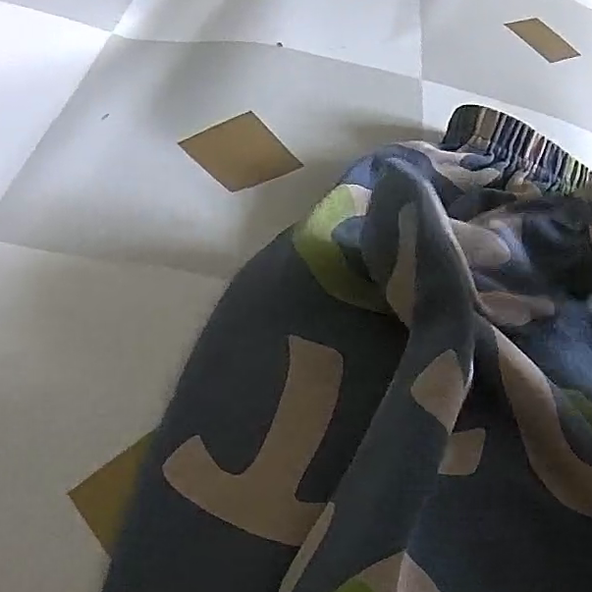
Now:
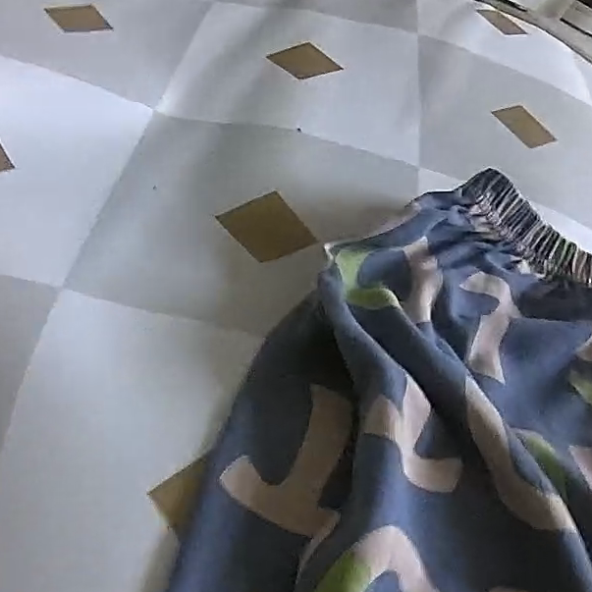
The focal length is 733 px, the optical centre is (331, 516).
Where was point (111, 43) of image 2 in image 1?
out of view
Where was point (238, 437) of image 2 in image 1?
[187, 412]
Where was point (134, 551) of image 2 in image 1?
[52, 569]
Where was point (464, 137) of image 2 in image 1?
[474, 50]
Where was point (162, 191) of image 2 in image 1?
[115, 119]
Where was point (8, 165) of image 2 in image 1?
out of view
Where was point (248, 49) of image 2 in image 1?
out of view
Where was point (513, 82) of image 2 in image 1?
out of view
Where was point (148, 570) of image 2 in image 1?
out of view
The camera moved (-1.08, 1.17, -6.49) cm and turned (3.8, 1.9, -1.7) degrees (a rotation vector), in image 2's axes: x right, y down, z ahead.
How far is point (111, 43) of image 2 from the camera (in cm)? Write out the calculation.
Match in image 1: out of view, so can't triangulate
Depth ≈ 40.7 cm
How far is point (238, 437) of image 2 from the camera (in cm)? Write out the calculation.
Match in image 1: (187, 412)
Lens distortion: small
Without the rotation = (187, 412) rotated by (-3.8, -1.9, 1.7) degrees = (165, 456)
Shift in x = 165 − 238 = -73 px
Pixels from centre = 165 − 331 = -166 px
Depth = (focal length × move right − pixels from centre × move ahead) / shift = (733 × (-1.08) − (-166) × (-6.49)) / (-73) = (-791.64 − 1077.34) / (-73) = -1868.98 / (-73) = 25.6 cm
